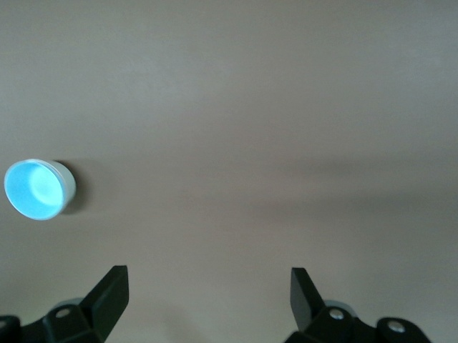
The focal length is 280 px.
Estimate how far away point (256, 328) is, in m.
0.632
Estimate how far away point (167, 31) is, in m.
0.503
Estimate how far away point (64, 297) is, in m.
0.658
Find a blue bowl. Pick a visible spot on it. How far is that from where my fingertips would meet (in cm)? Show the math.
Where the fingertips would meet: pixel (212, 273), depth ≈ 16.4 cm
Blue bowl: pixel (34, 190), depth ≈ 56.7 cm
Ahead = object depth - fingertip depth = 56.7 - 16.4 = 40.3 cm
Right of the fingertips ≈ -39.4 cm
Down from the fingertips ≈ -2.3 cm
Distance = √(ahead² + right² + down²) = √(40.3² + (-39.4)² + (-2.3)²) = 56.4 cm
